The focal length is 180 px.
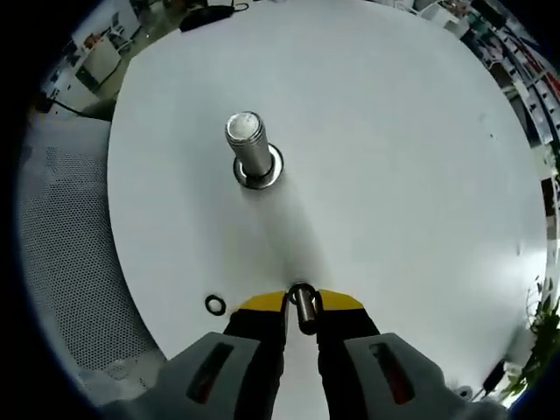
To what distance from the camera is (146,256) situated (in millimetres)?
130

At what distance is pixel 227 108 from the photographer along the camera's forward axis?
152 millimetres

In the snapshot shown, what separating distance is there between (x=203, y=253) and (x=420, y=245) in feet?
0.630

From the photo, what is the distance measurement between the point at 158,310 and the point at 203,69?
0.276 m

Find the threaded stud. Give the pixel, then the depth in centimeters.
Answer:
[249,144], 8.4 centimeters

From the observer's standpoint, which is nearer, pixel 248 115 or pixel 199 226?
pixel 248 115

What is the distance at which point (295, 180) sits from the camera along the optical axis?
14.5 centimetres

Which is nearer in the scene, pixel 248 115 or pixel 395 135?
pixel 248 115

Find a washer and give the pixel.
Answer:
(301, 286)

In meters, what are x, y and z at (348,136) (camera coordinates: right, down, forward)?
(0.049, -0.067, 0.153)

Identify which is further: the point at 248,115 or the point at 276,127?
the point at 276,127

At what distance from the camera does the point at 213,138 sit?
14.7 centimetres

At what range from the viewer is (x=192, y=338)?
123 mm

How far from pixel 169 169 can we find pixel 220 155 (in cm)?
5.5

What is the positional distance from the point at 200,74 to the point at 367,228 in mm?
251

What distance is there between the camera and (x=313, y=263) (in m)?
0.137

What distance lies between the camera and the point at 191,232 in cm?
13.6

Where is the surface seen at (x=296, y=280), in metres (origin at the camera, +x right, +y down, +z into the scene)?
(0.001, 0.054, 0.135)

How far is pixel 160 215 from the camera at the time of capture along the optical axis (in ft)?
0.447
